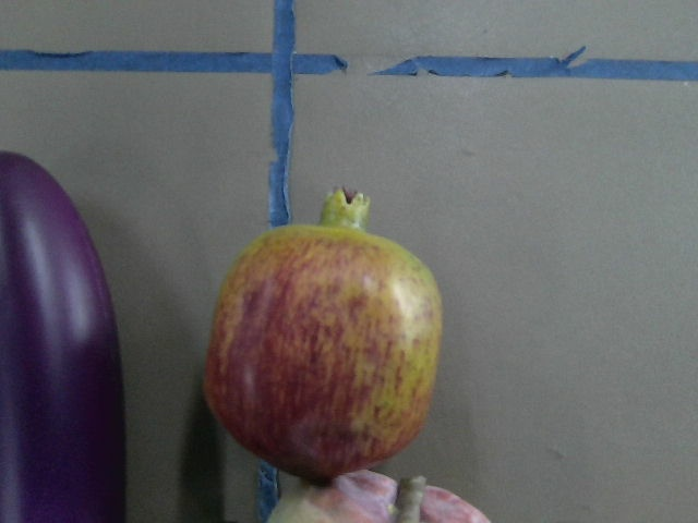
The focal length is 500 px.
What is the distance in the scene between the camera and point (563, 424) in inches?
7.69

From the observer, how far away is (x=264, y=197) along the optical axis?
0.691 ft

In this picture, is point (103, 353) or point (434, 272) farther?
point (434, 272)

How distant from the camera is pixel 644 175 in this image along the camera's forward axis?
0.721 feet

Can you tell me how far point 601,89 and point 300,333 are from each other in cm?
18.8

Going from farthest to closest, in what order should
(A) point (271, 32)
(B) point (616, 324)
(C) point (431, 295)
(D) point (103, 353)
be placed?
(A) point (271, 32)
(B) point (616, 324)
(D) point (103, 353)
(C) point (431, 295)

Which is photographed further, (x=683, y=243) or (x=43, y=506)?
(x=683, y=243)

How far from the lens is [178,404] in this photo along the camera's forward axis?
191mm

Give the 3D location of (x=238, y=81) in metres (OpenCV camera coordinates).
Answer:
(-0.049, -0.079, 0.222)

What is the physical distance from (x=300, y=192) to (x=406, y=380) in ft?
0.352

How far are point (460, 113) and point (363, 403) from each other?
5.76 inches

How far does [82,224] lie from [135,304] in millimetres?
36

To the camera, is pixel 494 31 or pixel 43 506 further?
pixel 494 31

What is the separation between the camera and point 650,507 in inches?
7.47

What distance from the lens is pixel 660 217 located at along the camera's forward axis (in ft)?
0.708

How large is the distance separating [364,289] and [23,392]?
0.112 m

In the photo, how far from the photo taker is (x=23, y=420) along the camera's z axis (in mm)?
152

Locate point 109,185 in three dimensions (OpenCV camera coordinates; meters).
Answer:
(-0.100, -0.031, 0.209)

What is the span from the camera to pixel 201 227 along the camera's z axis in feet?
0.679

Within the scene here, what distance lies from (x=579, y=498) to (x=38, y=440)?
188 mm

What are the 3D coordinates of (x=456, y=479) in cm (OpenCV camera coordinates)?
(4.0, 8.3, 18.9)

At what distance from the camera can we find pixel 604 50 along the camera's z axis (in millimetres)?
232

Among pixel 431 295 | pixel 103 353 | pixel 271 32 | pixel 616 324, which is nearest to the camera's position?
pixel 431 295
